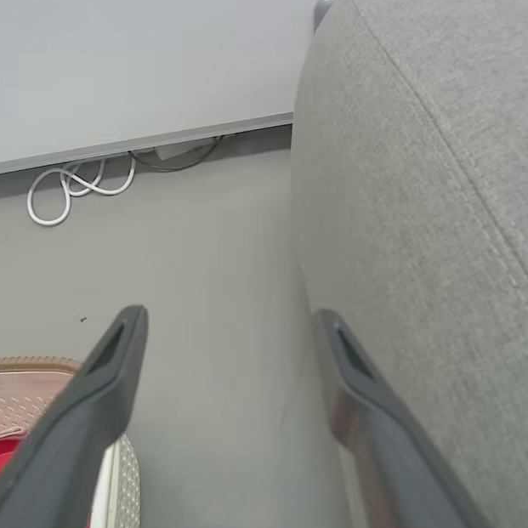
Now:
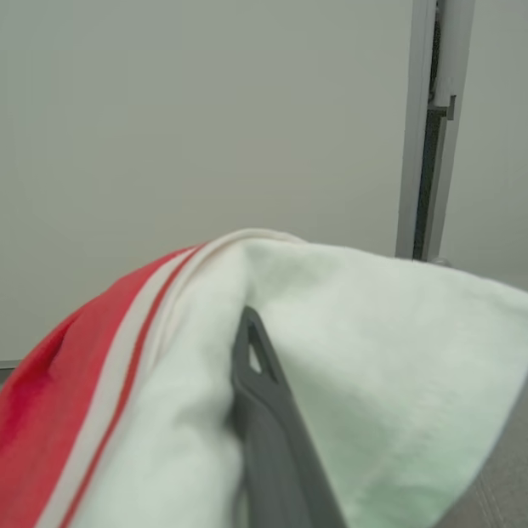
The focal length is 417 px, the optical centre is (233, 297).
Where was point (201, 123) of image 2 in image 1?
out of view
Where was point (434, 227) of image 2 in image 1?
out of view
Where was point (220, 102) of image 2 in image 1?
out of view
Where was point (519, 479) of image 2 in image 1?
[507, 120]
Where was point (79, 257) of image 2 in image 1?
out of view
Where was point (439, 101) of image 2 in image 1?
out of view
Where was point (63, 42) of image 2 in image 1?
out of view
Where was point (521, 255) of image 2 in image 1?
out of view
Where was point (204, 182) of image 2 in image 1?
out of view
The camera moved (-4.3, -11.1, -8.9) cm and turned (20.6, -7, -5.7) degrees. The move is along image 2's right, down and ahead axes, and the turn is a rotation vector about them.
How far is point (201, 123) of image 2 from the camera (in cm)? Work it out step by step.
In image 1: out of view, so can't triangulate
Depth by eye ≈ 61.3 cm
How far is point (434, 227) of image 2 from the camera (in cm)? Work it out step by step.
In image 1: out of view, so can't triangulate
Depth by eye ≈ 68.0 cm
